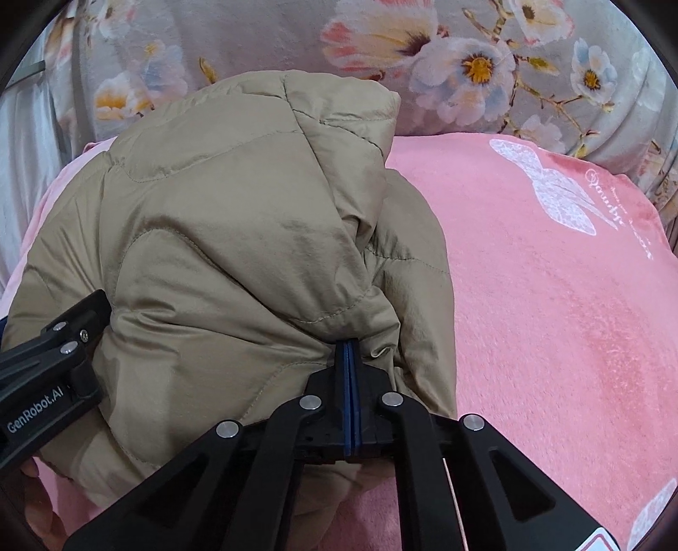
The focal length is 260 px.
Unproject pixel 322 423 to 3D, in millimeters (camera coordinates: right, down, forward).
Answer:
(-5, 42, 71)

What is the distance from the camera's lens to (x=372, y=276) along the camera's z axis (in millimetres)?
118

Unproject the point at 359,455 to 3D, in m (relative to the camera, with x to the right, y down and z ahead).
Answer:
(0.006, 0.050, 0.065)

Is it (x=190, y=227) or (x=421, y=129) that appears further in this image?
(x=421, y=129)

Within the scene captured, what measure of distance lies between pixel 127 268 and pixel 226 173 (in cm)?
5.5

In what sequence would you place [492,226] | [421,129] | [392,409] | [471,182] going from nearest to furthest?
[392,409], [492,226], [471,182], [421,129]

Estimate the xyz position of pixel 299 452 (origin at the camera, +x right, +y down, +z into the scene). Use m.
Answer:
(-0.011, 0.046, 0.061)

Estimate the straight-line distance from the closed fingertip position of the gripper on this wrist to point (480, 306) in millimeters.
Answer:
99

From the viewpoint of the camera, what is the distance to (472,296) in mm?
164

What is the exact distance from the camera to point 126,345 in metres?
0.072

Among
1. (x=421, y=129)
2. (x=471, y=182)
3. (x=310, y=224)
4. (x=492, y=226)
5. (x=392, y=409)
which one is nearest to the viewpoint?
(x=392, y=409)

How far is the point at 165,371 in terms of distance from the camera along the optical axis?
72 millimetres

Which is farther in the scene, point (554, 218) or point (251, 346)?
point (554, 218)

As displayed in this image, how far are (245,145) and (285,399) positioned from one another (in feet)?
0.345

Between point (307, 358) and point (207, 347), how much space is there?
0.124 feet

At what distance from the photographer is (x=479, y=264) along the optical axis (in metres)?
0.186

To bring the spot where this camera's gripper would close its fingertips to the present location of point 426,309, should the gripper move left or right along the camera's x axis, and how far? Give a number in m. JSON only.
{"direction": "right", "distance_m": 0.035}

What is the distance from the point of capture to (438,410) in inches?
3.65

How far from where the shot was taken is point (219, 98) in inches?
4.64

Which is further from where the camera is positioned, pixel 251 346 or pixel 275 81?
pixel 275 81

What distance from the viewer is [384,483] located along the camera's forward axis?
0.091 metres

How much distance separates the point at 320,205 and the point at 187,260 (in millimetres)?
53

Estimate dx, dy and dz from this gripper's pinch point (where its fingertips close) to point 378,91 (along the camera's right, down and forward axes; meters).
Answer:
(0.023, -0.158, 0.004)

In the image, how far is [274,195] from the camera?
93mm

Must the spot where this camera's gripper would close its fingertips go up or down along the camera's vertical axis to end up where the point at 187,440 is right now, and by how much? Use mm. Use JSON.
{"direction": "down", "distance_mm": 17}

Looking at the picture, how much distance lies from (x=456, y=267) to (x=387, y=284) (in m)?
0.098

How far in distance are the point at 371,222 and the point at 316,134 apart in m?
0.051
